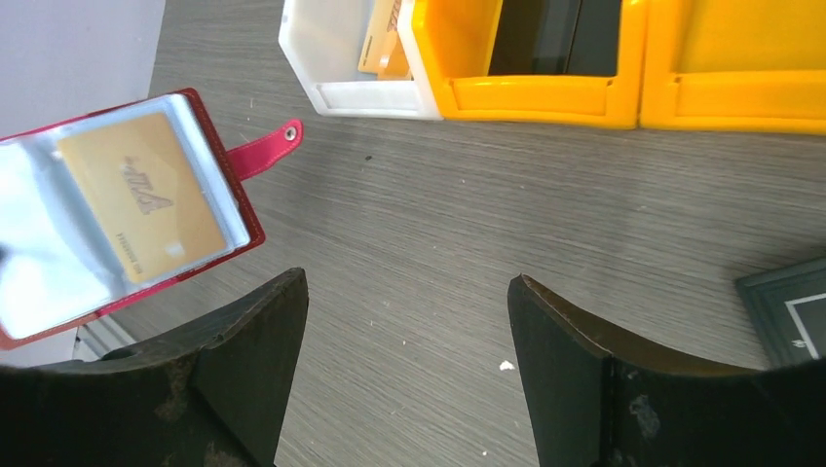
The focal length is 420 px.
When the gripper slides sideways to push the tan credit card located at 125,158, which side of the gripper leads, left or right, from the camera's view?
Left
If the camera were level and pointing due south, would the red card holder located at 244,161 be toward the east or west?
East
